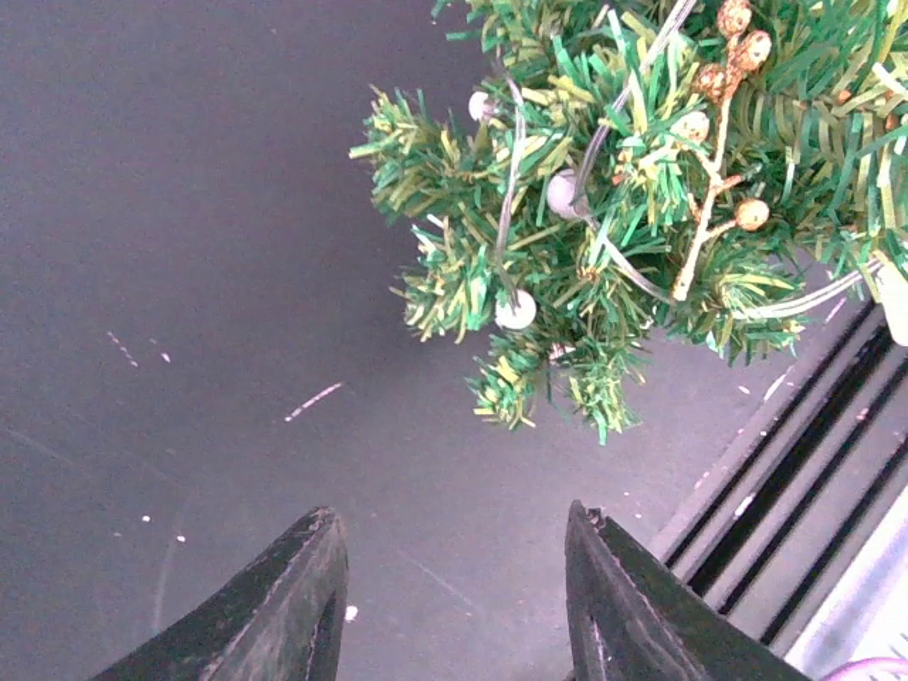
Suppose a tracker confused the two and placed the branches seen at (624, 213) at the rail seen at (809, 470)'s location. In the image, is its error toward the right or left?
(A) left (B) right
B
Would pushing the rail seen at (809, 470) toward the gripper mean moving it rightward in the camera's view?
(A) yes (B) no
B
After the wrist spins the camera 360 degrees about its viewing axis, where does the branches seen at (624, 213) appear, right or left?
(A) left (B) right
B
If someone wrongly assumed the branches seen at (624, 213) and the rail seen at (809, 470) were equally far from the camera, would they overestimate or underestimate how big the rail seen at (809, 470) is compared with the branches seen at (624, 213)?
(A) overestimate (B) underestimate
B
